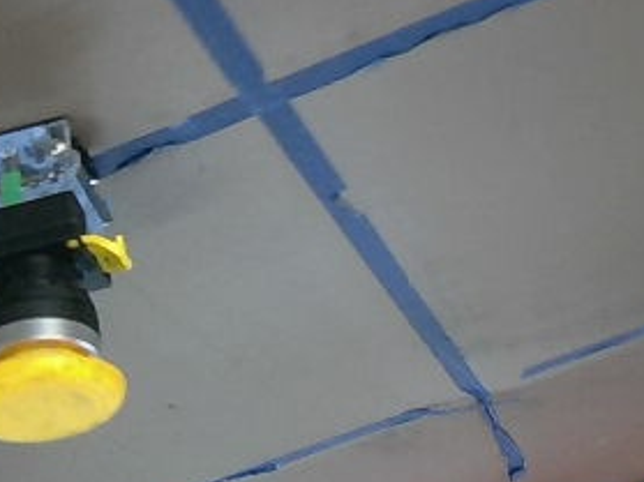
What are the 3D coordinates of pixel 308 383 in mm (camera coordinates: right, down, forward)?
(-6, 60, 456)

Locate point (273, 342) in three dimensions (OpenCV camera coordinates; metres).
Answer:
(-0.018, 0.039, 0.417)

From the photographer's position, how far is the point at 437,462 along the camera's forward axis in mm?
566

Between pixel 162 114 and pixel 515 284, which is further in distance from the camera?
pixel 515 284

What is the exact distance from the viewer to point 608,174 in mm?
365

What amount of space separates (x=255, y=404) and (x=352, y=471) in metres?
0.11

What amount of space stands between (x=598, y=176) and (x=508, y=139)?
46 millimetres

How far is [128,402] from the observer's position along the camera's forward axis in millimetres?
436

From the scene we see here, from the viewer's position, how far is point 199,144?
0.31 meters

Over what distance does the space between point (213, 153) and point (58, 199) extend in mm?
53

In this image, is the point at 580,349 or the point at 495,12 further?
the point at 580,349

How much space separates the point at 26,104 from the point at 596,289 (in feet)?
0.81

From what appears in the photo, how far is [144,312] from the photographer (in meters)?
0.38

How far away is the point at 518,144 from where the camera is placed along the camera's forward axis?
340mm

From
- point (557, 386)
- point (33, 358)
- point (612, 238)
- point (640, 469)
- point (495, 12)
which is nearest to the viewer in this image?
point (33, 358)

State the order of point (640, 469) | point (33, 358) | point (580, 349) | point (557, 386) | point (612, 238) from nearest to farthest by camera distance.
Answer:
1. point (33, 358)
2. point (612, 238)
3. point (580, 349)
4. point (557, 386)
5. point (640, 469)

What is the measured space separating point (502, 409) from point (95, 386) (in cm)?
29.9

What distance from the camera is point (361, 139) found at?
323 millimetres

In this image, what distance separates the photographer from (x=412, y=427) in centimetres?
51.8

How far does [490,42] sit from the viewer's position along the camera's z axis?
11.72 inches

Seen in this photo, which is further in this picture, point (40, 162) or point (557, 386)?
point (557, 386)

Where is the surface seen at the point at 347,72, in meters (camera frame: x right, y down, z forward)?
(0.007, -0.046, 0.297)

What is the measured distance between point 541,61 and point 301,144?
0.07 meters
